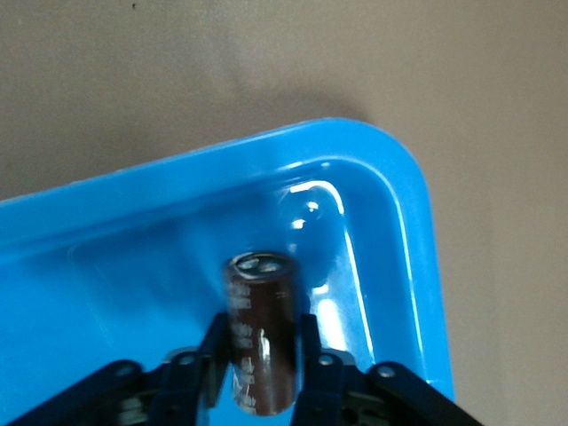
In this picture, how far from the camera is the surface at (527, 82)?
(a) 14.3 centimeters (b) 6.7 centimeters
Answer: (a)
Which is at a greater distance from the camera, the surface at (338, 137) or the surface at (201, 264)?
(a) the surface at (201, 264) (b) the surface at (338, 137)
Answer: (a)
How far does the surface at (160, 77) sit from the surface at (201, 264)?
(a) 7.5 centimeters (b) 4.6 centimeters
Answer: (a)
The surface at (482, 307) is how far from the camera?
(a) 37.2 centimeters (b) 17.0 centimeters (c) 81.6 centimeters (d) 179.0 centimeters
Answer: (b)
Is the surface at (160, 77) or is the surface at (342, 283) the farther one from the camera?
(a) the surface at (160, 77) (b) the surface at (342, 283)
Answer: (b)
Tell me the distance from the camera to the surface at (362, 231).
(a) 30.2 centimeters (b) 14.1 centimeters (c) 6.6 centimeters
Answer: (b)
